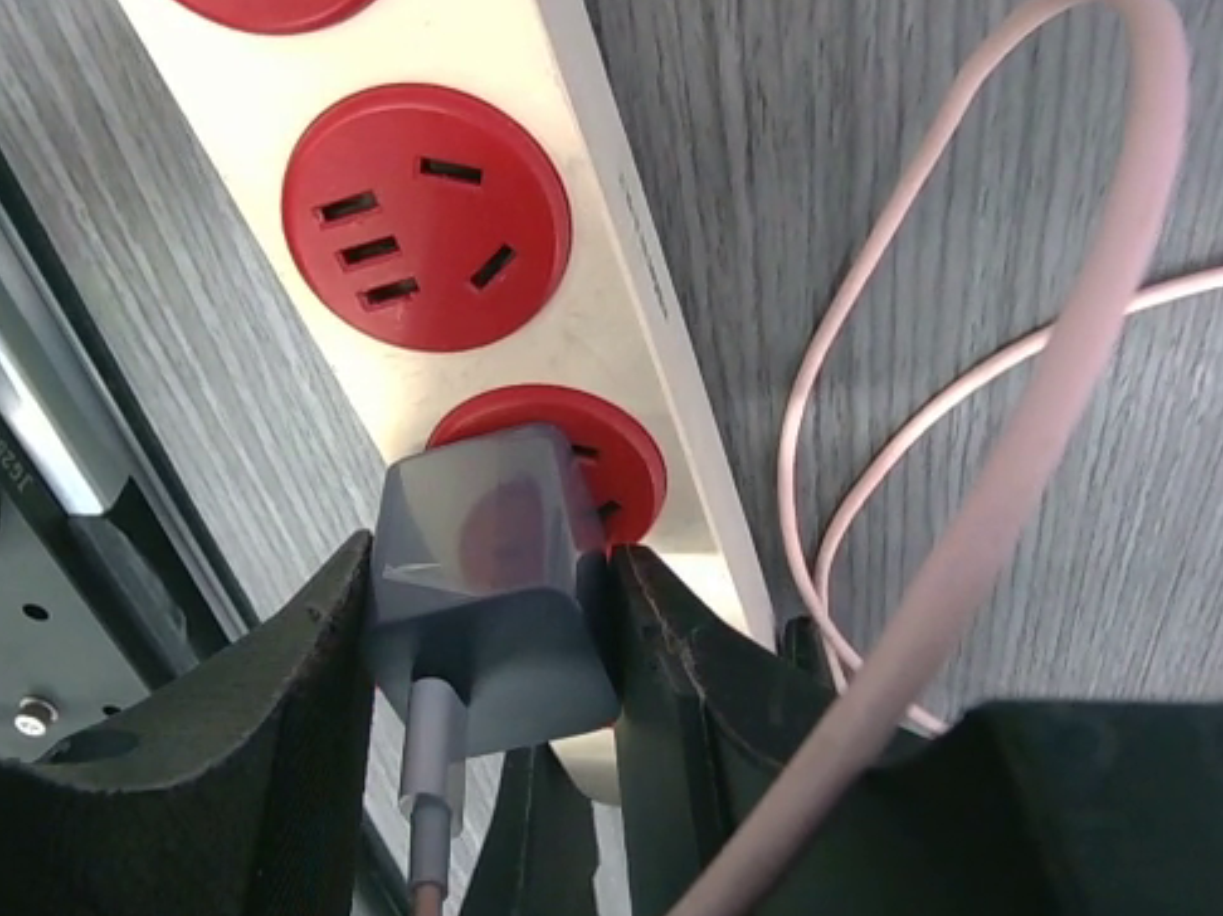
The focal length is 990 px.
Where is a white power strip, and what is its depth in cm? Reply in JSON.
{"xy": [484, 18], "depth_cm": 11.1}
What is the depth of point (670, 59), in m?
0.141
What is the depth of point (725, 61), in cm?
14.1
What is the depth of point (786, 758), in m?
0.070
